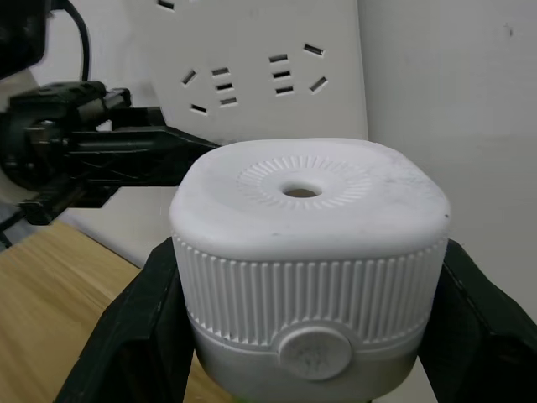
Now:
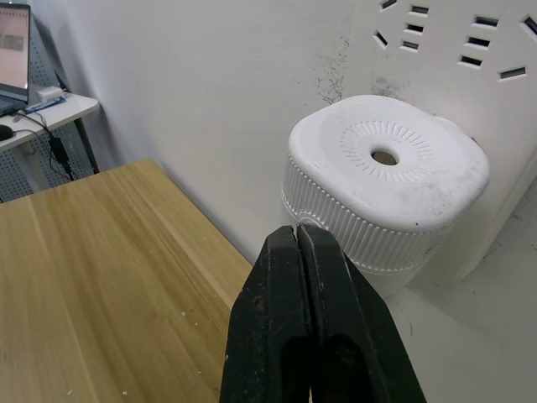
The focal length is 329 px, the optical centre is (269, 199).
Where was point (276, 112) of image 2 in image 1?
hidden
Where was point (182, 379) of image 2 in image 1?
out of view
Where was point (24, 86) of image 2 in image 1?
out of view
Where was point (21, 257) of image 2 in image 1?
out of view
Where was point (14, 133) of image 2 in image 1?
out of view
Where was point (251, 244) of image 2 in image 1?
hidden
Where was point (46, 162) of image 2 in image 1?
out of view
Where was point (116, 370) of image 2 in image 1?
out of view
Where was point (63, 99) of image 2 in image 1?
out of view
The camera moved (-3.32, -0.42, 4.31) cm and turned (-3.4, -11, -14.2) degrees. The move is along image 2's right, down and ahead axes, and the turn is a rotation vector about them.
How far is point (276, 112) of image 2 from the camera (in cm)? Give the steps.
Match in image 1: hidden, so can't triangulate
Depth by eye: about 25.6 cm
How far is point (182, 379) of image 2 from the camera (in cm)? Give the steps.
Match in image 1: out of view, so can't triangulate
Depth by eye: about 28.4 cm
